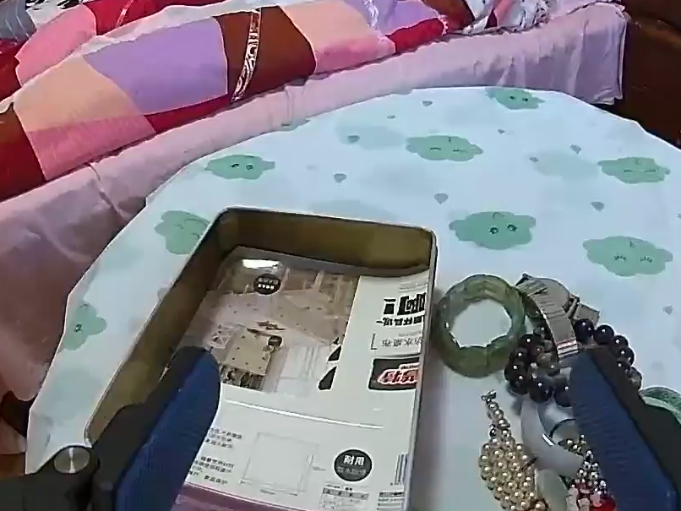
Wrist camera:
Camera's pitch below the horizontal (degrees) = 42 deg
